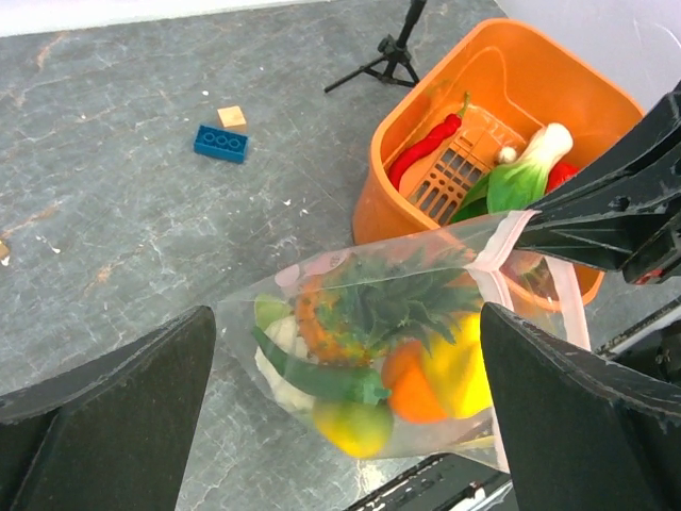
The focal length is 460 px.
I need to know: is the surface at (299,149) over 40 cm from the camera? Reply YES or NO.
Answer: YES
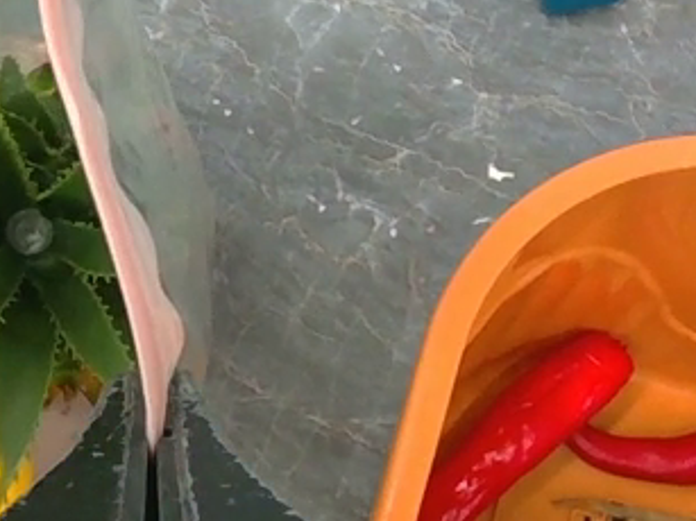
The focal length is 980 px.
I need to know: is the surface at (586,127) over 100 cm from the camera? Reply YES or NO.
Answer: NO
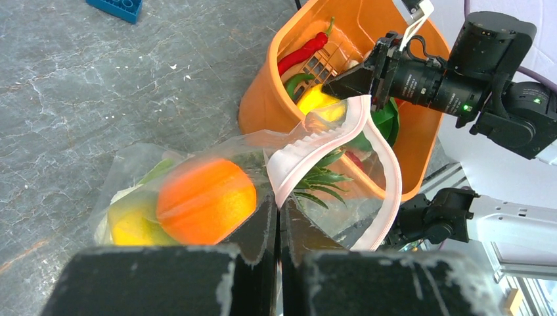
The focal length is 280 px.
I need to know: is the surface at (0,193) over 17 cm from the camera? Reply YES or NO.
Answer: YES
